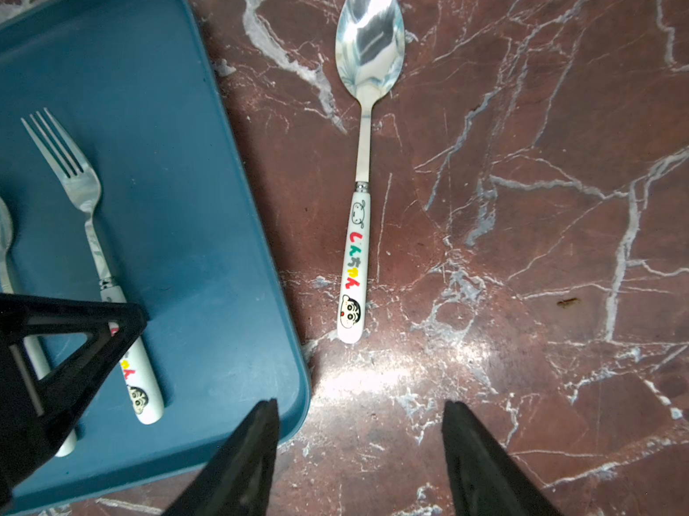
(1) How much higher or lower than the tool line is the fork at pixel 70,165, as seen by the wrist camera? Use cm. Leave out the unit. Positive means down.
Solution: -5
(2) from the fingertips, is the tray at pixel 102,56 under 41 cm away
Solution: Yes.
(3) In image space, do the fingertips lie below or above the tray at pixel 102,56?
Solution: Below.
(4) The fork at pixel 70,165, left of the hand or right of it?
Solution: left
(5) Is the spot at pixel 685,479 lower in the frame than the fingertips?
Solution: Yes.
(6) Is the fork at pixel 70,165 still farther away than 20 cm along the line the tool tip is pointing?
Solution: No.
